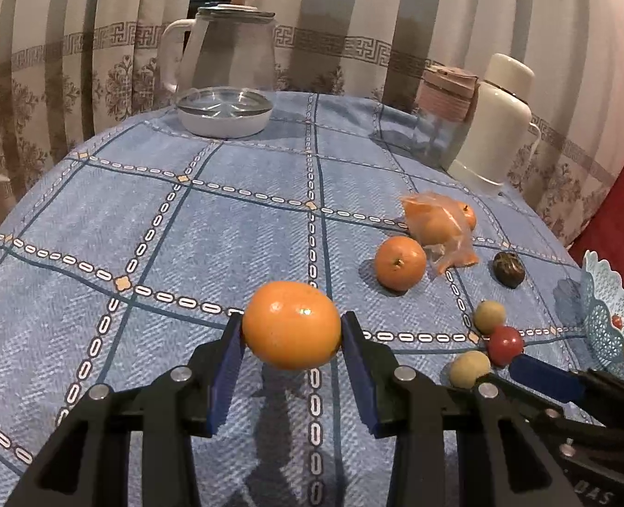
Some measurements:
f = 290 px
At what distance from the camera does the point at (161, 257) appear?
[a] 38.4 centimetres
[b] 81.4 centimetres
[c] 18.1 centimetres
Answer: c
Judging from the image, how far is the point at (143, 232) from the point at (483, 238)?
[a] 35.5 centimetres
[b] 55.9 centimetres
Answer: a
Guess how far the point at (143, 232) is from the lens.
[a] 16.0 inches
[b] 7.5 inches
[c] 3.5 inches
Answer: b
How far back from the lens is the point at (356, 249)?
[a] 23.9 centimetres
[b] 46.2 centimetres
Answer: a
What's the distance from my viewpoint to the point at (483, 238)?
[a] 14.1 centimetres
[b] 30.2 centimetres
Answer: b
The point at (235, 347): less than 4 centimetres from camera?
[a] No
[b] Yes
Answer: a
